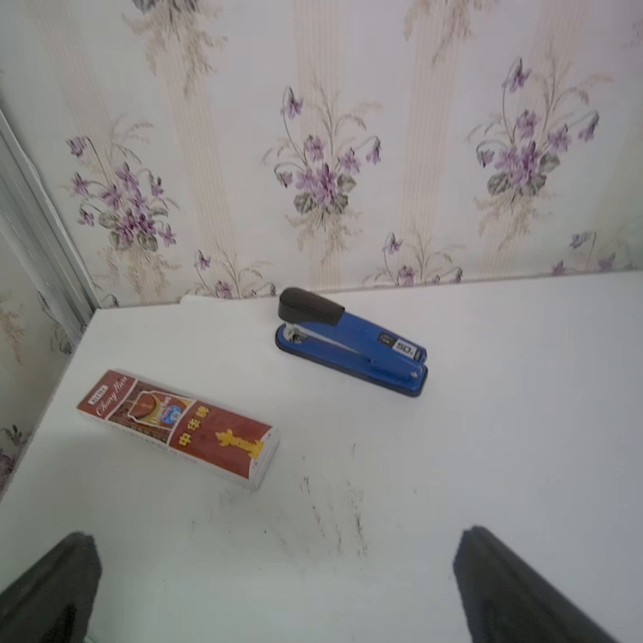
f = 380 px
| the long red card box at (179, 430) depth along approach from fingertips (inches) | 7.8 |
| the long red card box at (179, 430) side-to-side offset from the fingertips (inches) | left: 3.5 |
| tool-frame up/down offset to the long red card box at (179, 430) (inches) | down: 5.2 |
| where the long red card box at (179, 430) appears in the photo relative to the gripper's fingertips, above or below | above |
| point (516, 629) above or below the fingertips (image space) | below |
